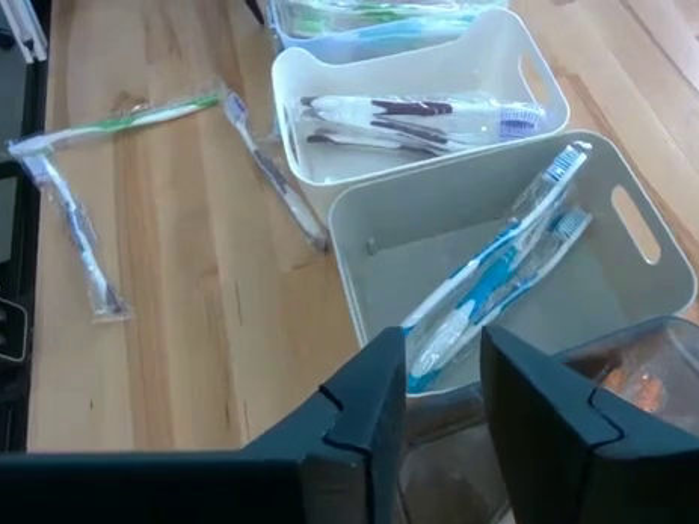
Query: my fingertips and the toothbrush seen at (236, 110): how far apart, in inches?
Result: approx. 16.2 inches
